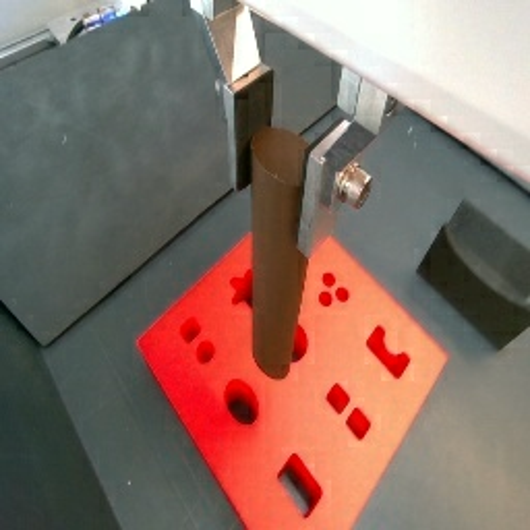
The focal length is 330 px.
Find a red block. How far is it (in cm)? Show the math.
Location: (309, 448)
Endpoints: (209, 464), (390, 297)
Apparent span = √((390 − 209)² + (464 − 297)²) = 246 px
Actual span ≈ 23.1 cm
Distance = focal length × actual span / apparent span = 330 × 23.1 / 246 = 31.0 cm
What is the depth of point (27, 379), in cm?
32.0
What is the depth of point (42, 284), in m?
0.362
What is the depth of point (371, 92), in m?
0.103
